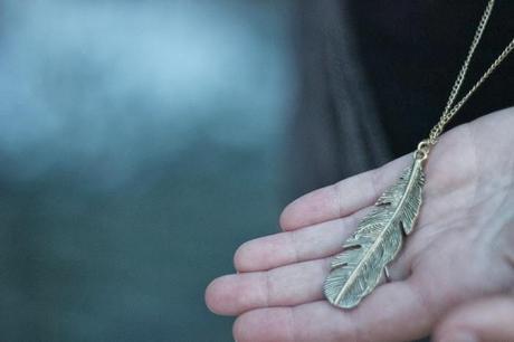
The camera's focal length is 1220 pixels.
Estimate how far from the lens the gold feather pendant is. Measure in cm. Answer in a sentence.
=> The camera depth at the gold feather pendant is 46.1 cm.
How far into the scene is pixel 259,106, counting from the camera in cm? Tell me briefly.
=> Pixel 259,106 is at a depth of 58.9 cm.
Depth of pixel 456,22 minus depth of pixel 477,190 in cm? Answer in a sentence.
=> Along the optical axis, pixel 456,22 lies beyond pixel 477,190 by 10.2 cm.
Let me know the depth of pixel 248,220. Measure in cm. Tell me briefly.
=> The distance between the lens and pixel 248,220 is 54.9 cm.
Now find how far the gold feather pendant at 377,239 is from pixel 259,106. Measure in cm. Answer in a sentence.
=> The segment joining pixel 259,106 and the gold feather pendant at 377,239 has a length of 14.6 cm.
